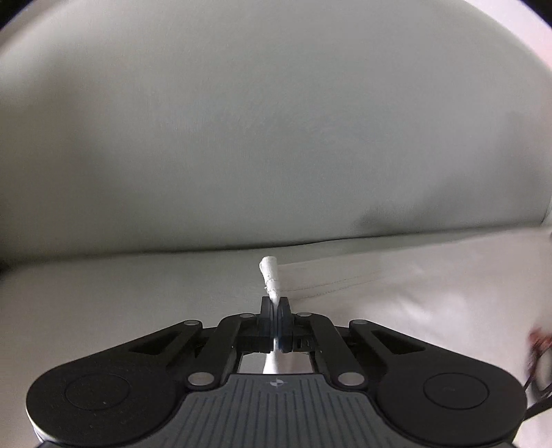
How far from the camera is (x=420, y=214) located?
0.750ft

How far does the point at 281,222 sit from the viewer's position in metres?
0.219

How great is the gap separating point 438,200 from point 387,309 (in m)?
0.133

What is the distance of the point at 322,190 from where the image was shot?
0.680 feet

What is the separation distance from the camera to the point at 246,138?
17.9 cm

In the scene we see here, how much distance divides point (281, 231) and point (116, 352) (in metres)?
0.174

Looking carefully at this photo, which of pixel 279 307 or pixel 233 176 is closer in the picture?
pixel 279 307

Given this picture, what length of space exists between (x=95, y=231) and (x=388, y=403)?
0.851 feet

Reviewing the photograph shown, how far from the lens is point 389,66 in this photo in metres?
0.154

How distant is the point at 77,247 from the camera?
7.95 inches

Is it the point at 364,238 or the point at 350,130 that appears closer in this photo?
the point at 350,130

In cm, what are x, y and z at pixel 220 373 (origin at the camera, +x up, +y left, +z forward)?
(-3.5, 1.6, 6.1)

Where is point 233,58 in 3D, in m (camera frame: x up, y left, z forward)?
(0.133, 0.034, 0.146)

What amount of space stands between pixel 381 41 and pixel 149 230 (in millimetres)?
255

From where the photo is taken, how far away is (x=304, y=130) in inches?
7.08

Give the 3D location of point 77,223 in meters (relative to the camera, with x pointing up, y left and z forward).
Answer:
(0.020, 0.200, 0.193)

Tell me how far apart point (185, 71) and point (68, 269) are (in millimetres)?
209

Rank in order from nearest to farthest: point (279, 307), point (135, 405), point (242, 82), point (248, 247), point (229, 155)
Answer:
point (135, 405), point (279, 307), point (242, 82), point (229, 155), point (248, 247)

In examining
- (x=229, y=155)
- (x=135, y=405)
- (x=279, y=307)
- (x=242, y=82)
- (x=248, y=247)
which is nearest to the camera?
(x=135, y=405)

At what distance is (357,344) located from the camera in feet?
0.274

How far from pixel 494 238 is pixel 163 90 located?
361 millimetres

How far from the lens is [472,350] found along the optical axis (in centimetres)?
15.0
